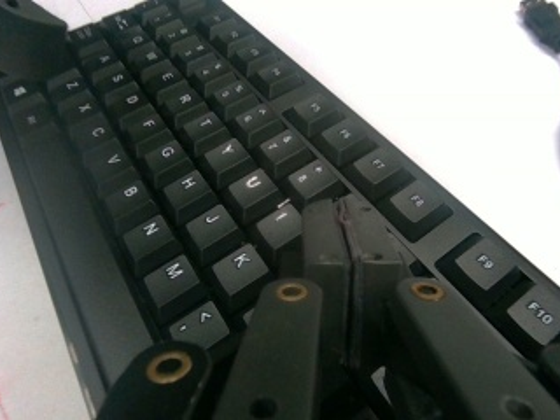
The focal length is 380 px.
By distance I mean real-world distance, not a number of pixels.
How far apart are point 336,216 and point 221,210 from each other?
50 millimetres

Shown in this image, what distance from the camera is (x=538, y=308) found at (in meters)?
0.100

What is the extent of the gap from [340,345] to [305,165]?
0.243ft

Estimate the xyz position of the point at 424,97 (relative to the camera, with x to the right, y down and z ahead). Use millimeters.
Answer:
(72, -56, 184)

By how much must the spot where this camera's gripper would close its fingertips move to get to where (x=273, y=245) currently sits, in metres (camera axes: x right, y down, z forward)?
(-0.017, 0.005, 0.009)

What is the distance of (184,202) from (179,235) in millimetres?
12

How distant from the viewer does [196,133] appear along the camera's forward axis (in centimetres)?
15.1

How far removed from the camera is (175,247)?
126 millimetres

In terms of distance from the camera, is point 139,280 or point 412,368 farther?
point 139,280

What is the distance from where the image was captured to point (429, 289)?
70mm

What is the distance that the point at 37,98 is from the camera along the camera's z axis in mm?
176

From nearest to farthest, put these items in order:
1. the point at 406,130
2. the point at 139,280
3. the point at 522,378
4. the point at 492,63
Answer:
the point at 522,378 < the point at 139,280 < the point at 406,130 < the point at 492,63

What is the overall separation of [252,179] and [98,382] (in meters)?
0.077

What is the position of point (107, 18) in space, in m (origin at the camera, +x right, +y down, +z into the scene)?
(-0.092, -0.103, 0.208)

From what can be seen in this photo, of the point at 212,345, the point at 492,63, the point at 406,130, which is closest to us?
the point at 212,345

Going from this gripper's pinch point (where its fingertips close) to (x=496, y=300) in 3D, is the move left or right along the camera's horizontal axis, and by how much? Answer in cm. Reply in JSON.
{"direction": "right", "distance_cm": 4.6}

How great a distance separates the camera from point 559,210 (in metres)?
0.143

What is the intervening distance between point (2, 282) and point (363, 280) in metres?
0.140

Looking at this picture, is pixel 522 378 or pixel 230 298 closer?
pixel 522 378

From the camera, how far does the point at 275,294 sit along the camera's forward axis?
71 mm

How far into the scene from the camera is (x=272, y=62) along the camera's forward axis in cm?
17.5

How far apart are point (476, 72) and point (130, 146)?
173 mm

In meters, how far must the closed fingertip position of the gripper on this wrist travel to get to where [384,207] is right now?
0.025

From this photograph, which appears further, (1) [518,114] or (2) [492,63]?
(2) [492,63]

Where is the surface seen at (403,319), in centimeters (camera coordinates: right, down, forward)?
(2.2, 1.9, 6.5)

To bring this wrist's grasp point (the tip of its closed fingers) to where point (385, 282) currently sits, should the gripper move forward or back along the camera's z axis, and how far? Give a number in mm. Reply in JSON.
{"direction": "back", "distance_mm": 37}

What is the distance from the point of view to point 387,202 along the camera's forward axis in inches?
4.92
